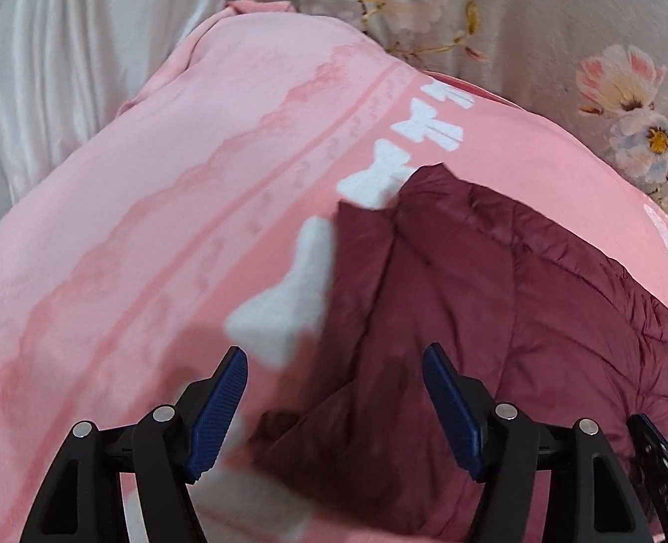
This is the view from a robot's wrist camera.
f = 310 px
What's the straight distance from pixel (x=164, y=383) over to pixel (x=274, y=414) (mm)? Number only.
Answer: 64
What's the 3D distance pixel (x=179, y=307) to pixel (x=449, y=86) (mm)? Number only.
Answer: 548
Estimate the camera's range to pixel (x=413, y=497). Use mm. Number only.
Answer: 103
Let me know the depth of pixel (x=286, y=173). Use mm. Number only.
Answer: 262
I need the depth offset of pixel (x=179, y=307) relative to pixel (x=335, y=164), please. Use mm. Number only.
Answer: -109
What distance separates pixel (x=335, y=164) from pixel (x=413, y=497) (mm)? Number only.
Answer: 269
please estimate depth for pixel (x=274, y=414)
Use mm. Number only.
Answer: 144
